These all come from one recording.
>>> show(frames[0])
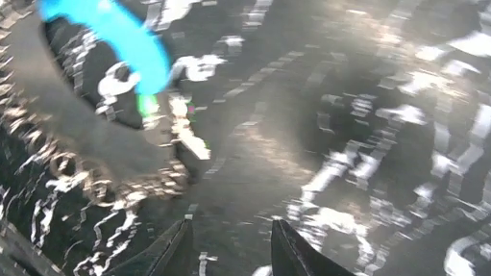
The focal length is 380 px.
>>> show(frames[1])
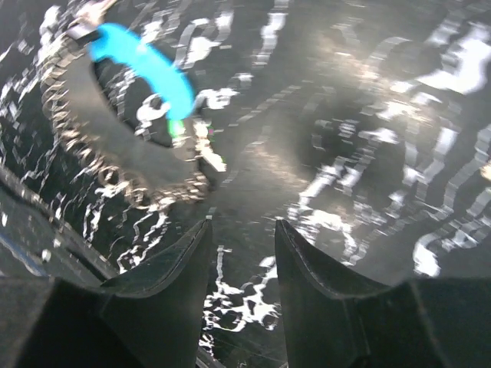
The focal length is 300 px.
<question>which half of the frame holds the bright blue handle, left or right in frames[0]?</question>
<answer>left</answer>
